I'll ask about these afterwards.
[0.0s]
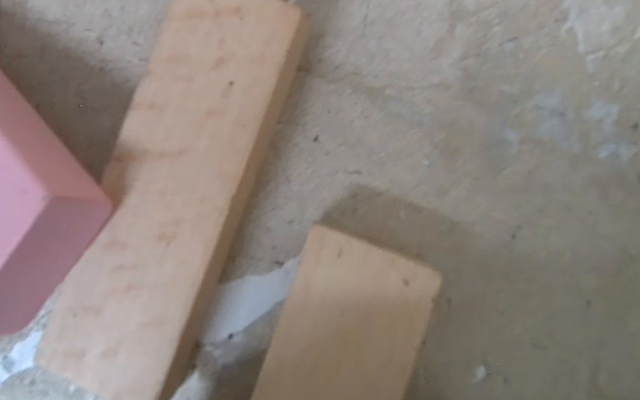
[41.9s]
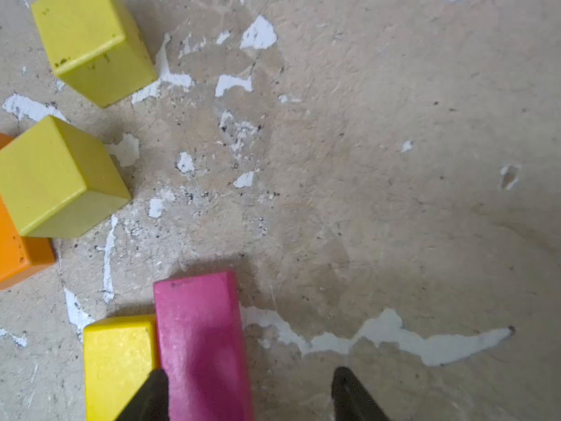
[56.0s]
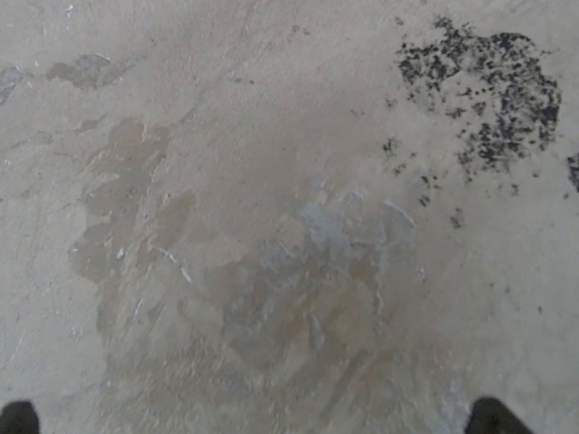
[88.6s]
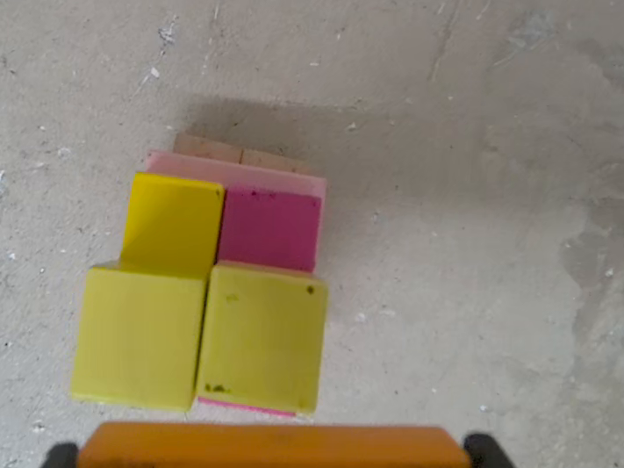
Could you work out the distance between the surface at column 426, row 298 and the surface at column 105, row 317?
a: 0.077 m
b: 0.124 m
b
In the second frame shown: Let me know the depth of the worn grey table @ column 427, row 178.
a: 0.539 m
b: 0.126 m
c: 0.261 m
b
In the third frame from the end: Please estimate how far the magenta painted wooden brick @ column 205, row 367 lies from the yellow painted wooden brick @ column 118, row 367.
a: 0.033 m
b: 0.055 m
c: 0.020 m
a
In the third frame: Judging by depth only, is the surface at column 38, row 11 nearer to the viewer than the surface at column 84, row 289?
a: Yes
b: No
b
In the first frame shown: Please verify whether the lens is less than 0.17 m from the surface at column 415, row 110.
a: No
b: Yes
b
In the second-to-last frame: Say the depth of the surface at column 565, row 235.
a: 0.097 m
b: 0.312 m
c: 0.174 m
c
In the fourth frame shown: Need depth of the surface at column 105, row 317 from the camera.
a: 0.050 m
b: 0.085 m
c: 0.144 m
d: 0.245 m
c
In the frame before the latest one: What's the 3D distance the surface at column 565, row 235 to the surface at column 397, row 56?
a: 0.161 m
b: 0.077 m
b
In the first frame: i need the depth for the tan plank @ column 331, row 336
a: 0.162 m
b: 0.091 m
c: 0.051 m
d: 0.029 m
b
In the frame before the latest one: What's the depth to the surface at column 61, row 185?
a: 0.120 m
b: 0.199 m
b
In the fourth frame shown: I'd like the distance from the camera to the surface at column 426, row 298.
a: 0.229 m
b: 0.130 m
a
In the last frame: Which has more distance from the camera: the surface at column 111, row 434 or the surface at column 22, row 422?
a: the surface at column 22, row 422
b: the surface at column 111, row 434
a
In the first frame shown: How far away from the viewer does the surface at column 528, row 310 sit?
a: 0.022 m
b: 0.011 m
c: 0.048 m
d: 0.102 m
d
